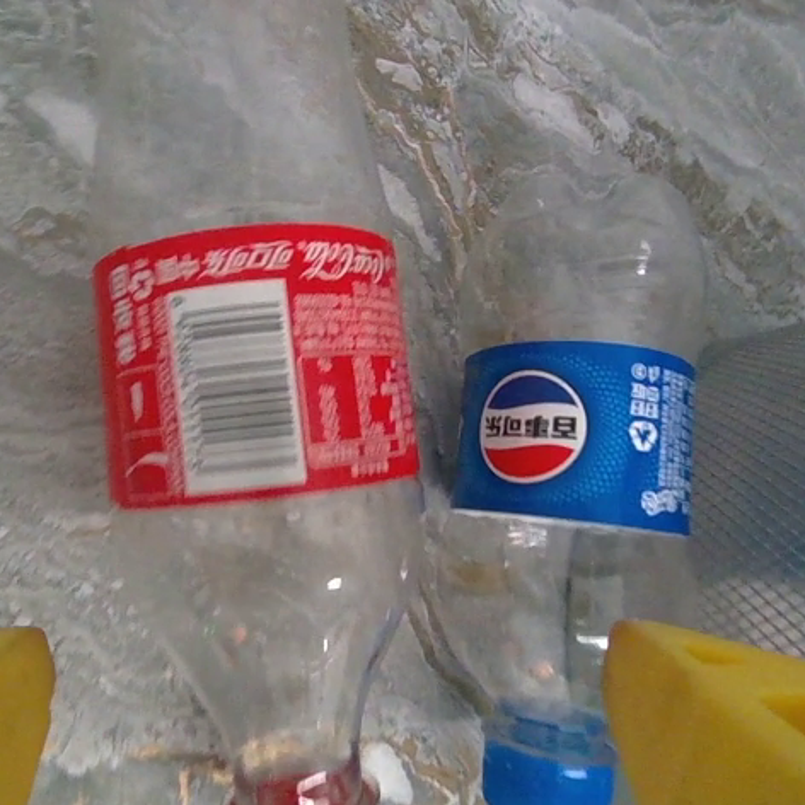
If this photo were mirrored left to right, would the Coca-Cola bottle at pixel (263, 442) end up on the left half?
No
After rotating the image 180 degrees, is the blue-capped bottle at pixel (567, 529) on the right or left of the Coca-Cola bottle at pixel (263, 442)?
Left
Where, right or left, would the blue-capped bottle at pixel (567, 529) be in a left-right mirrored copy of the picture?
Left
